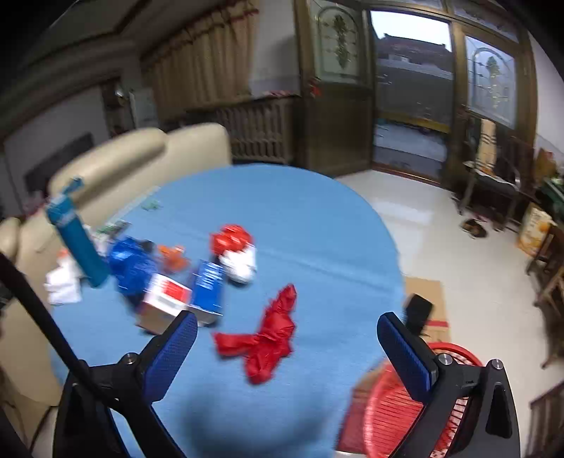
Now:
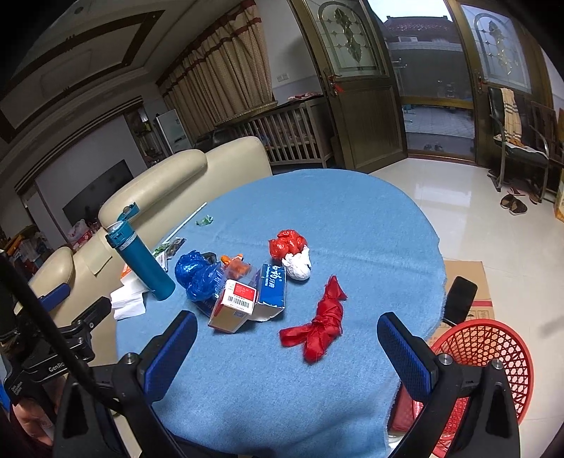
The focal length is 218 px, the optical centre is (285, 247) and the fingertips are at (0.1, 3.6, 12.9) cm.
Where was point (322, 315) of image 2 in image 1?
[269, 328]
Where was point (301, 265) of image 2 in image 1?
[241, 265]
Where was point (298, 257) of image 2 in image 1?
[240, 257]
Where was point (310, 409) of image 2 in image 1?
[246, 432]
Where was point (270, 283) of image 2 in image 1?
[206, 284]
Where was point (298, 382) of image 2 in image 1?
[232, 401]
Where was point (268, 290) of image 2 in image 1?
[203, 291]
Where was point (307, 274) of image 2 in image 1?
[247, 277]
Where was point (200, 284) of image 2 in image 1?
[131, 276]
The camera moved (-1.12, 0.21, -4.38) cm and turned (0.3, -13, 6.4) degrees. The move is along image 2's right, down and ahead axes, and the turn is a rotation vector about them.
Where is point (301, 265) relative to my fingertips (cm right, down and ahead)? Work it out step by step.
Same point in image 1: (241, 265)
Lens distortion: small
With the camera's turn undone = (241, 265) rotated by (-0.3, 13, -6.4) degrees = (293, 268)
Parallax in x = 293 - 301 = -8 px, too small to triangulate
Depth ~ 37.6 cm
Right of the camera = (x - centre x) * depth / focal length = (301 - 285) * 37.6 / 218 = 2.8 cm
Down from the camera = (y - centre y) * depth / focal length = (265 - 247) * 37.6 / 218 = 3.1 cm
Offset = (right, down, depth) - fingertips = (2.8, 3.1, 37.6) - (0.1, 3.6, 12.9) = (2.7, -0.5, 24.7) cm
If I closed now, would that point be between the fingertips? no
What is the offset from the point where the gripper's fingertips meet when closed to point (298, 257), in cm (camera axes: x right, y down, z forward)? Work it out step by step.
Same point in image 1: (240, 257)
Lens distortion: small
With the camera's turn undone = (240, 257) rotated by (-0.3, 13, -6.4) degrees = (291, 260)
Parallax in x = 291 - 298 = -7 px, too small to triangulate
Depth ~ 39.0 cm
Right of the camera = (x - centre x) * depth / focal length = (298 - 285) * 39.0 / 218 = 2.3 cm
Down from the camera = (y - centre y) * depth / focal length = (257 - 247) * 39.0 / 218 = 1.8 cm
Offset = (right, down, depth) - fingertips = (2.3, 1.8, 39.0) - (0.1, 3.6, 12.9) = (2.2, -1.8, 26.1) cm
If I closed now, would that point be between the fingertips? no
